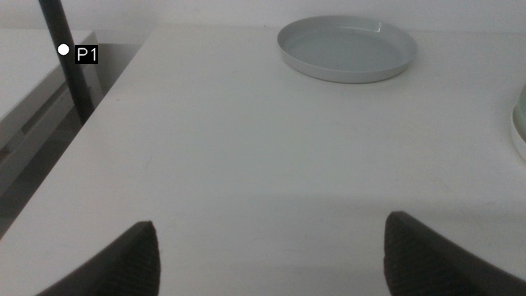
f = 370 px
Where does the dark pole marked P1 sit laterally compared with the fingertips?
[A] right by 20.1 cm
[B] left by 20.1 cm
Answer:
B
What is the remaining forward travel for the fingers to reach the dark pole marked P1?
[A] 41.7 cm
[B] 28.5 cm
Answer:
B
